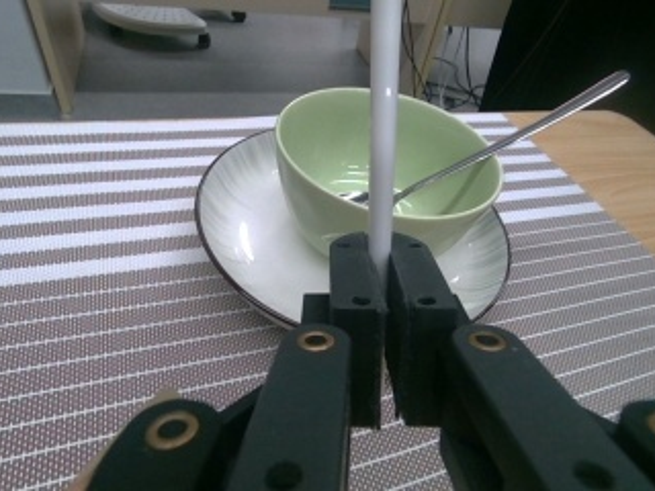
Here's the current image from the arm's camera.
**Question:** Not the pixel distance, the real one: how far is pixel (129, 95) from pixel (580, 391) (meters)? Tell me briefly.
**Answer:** Measured in 3D, the distance from pixel (129, 95) to pixel (580, 391) is 1.531 meters.

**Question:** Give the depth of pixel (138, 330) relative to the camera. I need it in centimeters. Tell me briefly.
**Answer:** From the lens, pixel (138, 330) is about 21.4 centimeters away.

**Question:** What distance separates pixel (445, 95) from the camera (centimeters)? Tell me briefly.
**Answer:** Pixel (445, 95) lies at roughly 176.7 centimeters from the camera.

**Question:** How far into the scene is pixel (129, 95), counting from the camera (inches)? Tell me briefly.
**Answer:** From the lens, pixel (129, 95) is about 56.2 inches away.

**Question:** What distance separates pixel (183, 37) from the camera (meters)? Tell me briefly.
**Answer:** Measured from the camera, pixel (183, 37) is 1.770 meters away.

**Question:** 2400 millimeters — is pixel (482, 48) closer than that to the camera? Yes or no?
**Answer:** yes

